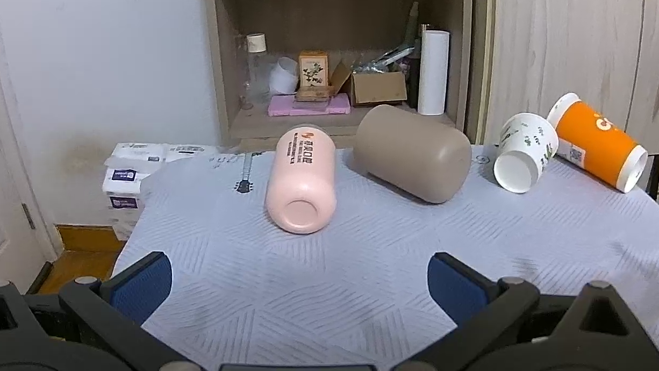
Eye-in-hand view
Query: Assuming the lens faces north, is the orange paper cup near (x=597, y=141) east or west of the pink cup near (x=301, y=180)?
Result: east
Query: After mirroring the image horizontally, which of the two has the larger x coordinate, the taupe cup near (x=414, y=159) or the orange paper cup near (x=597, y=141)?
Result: the taupe cup
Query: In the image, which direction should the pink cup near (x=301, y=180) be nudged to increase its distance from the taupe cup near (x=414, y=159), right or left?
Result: left
